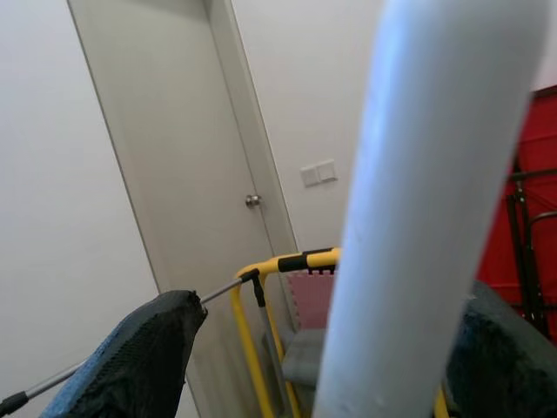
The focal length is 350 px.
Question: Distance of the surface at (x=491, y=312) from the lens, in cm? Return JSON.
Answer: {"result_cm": 7.2}

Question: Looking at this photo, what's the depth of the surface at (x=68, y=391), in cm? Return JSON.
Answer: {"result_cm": 6.3}

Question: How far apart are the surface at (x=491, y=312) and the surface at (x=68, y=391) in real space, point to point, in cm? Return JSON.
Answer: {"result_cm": 8.3}

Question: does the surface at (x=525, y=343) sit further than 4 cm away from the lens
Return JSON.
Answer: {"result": true}

